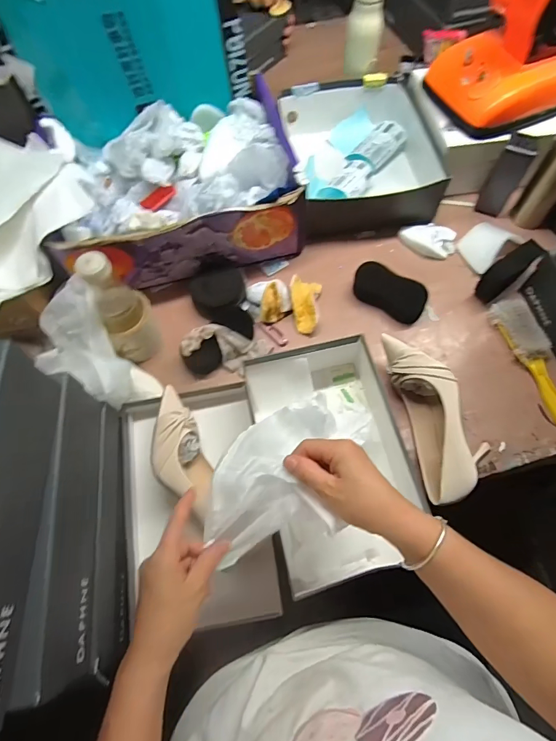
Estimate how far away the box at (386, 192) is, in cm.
78.1
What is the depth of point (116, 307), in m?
0.555
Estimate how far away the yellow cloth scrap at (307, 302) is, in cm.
66.8
